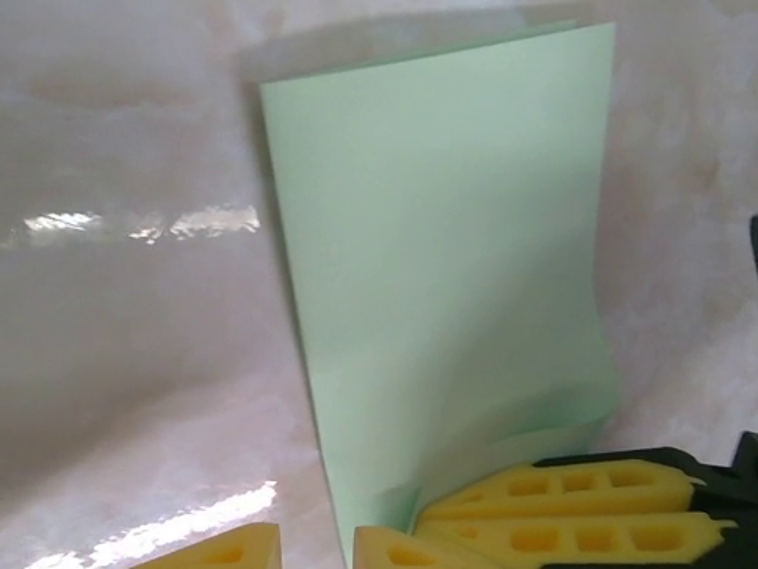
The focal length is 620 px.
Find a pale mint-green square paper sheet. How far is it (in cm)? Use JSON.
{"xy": [437, 176], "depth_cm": 13.5}
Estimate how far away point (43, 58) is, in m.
0.090
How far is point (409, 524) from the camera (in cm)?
15.4
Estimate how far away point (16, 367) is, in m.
0.097
